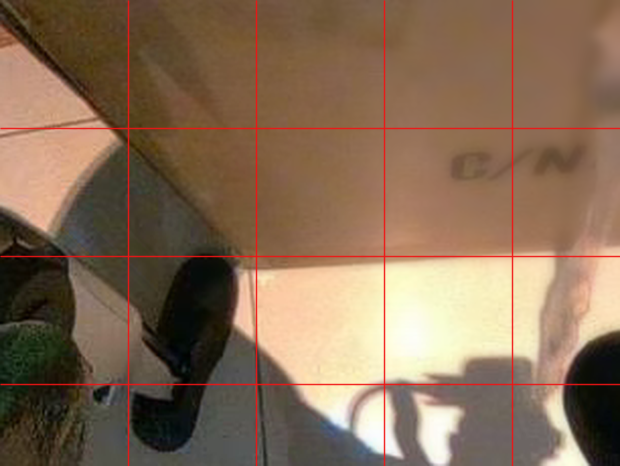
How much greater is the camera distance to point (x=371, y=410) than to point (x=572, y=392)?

0.600 m.

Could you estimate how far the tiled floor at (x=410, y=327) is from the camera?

0.716 m.

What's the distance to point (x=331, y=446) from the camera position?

0.700 m.

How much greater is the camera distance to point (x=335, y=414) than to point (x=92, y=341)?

0.192 m.

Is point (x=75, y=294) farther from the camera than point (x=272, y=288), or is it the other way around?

Point (x=272, y=288).

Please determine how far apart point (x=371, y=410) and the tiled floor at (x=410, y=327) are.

0.081 m.

